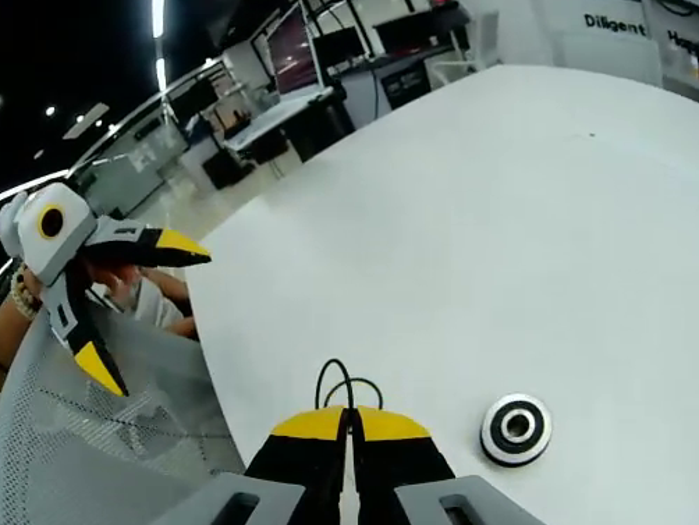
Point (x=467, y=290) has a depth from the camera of 22.4 cm.
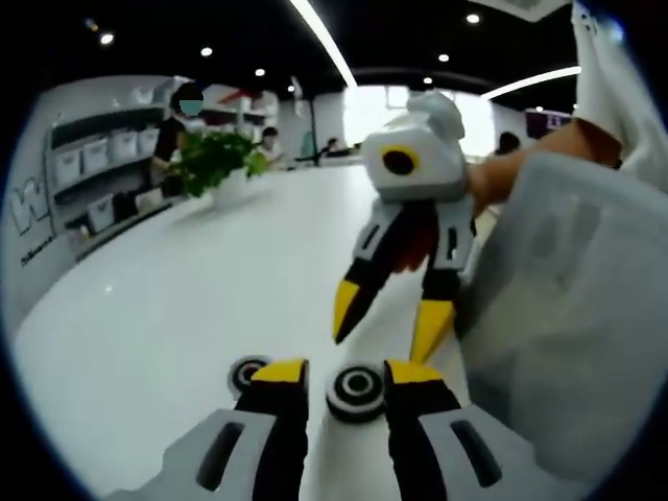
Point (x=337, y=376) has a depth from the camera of 13.2 cm.
